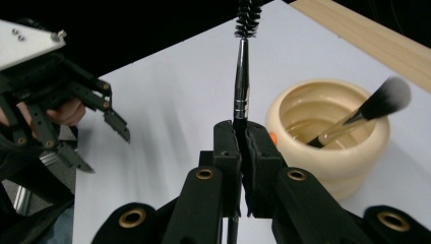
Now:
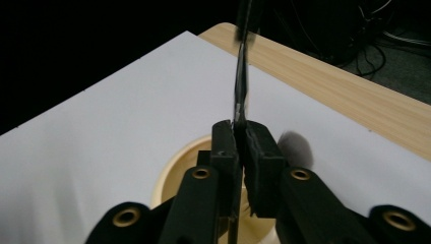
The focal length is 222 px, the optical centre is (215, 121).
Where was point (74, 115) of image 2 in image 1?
[176, 60]
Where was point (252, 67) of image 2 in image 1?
[341, 40]
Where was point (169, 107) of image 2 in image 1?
[258, 64]
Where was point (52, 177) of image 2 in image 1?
[161, 103]
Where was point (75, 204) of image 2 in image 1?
[180, 125]
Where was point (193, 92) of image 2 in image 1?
[281, 55]
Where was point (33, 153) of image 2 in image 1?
[145, 84]
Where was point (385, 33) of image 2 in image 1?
out of view
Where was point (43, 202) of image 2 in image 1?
[156, 119]
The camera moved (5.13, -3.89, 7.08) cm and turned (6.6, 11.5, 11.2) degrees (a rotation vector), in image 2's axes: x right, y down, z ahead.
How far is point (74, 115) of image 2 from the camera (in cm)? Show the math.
Match in image 1: (176, 60)
Lens distortion: small
Without the rotation = (176, 60) rotated by (-6.6, -11.5, -11.2) degrees = (120, 97)
Shift in x = 120 - 74 = 46 px
Pixels from centre = 120 - 215 = -95 px
Depth = (focal length · move right - pixels from centre · move ahead) / shift = (222 · 5.13 - (-95) · 7.08) / 46 = (1138.86 - (-672.6)) / 46 = 1811.46 / 46 = 39.4 cm
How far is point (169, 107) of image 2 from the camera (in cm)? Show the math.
Match in image 1: (258, 64)
Lens distortion: small
Without the rotation = (258, 64) rotated by (-6.6, -11.5, -11.2) degrees = (204, 88)
Shift in x = 204 - 169 = 35 px
Pixels from centre = 204 - 215 = -11 px
Depth = (focal length · move right - pixels from centre · move ahead) / shift = (222 · 5.13 - (-11) · 7.08) / 35 = (1138.86 - (-77.88)) / 35 = 1216.74 / 35 = 34.8 cm
